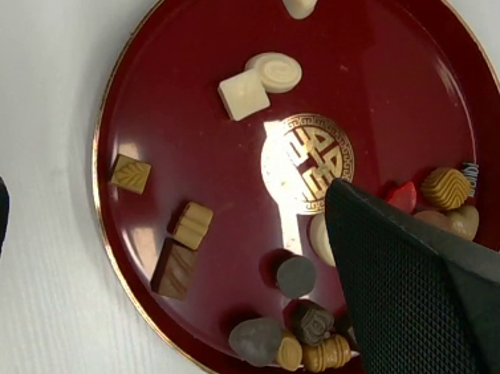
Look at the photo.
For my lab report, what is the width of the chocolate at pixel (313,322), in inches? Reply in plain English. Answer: My estimate is 1.0 in.
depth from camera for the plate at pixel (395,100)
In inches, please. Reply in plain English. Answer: Maybe 15.0 in.
